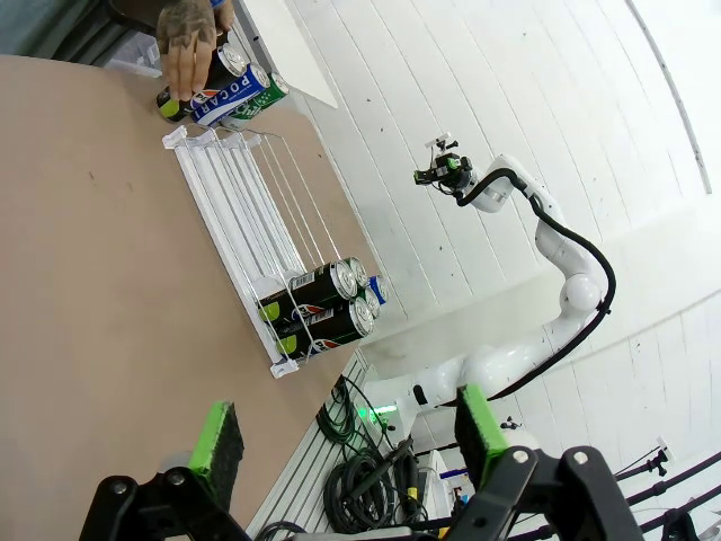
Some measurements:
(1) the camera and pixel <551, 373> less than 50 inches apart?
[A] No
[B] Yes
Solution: [A] No
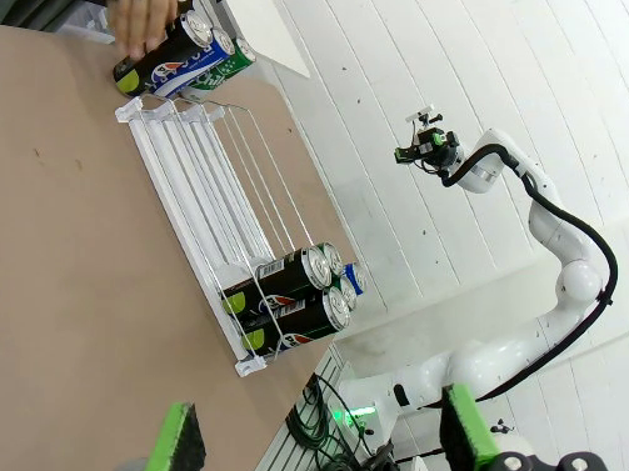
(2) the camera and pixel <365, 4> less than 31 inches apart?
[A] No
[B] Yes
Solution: [A] No
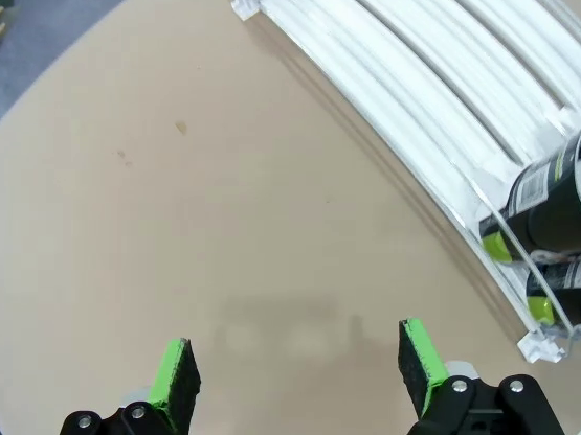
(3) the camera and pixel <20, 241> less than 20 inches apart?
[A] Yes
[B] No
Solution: [A] Yes
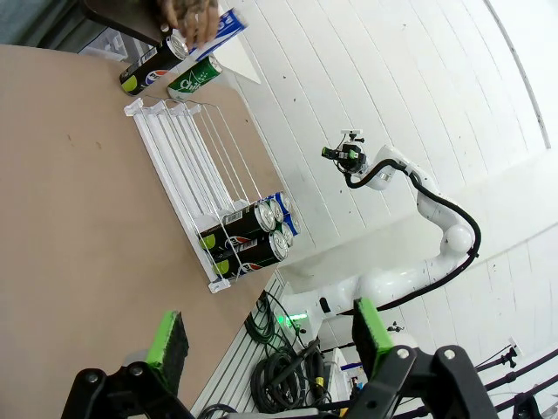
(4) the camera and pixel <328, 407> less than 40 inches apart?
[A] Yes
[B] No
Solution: [A] Yes
